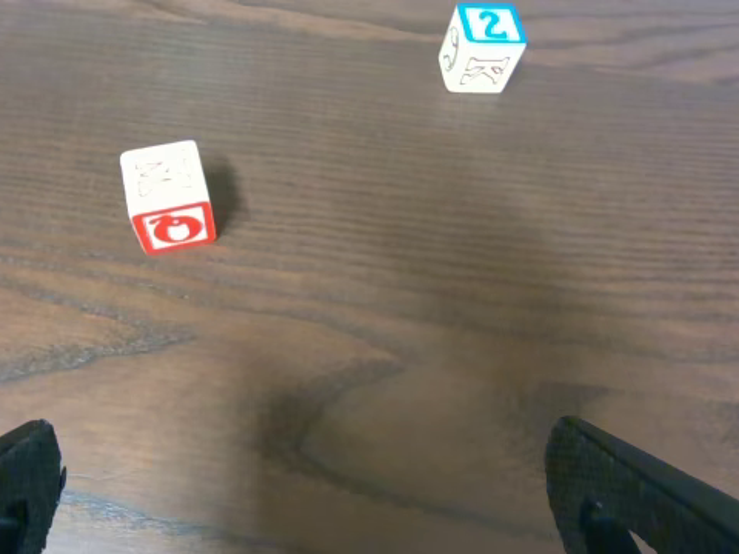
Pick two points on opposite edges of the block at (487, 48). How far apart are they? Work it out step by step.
Real size: about 3.8 cm
Opposite edges: (443, 46), (523, 50)
Size in pixels = sqrt((523 - 443)^2 + (50 - 46)^2) = 80 px
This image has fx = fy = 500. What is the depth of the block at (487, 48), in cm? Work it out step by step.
Depth = focal length * real size / size in pixels = 500 * 3.8 / 80 = 23.8 cm
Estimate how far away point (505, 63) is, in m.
0.241
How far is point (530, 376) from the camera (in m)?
0.189
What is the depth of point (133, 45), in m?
0.262
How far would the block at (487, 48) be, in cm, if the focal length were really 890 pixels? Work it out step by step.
Depth = focal length * real size / size in pixels = 890 * 3.8 / 80 = 42.3 cm
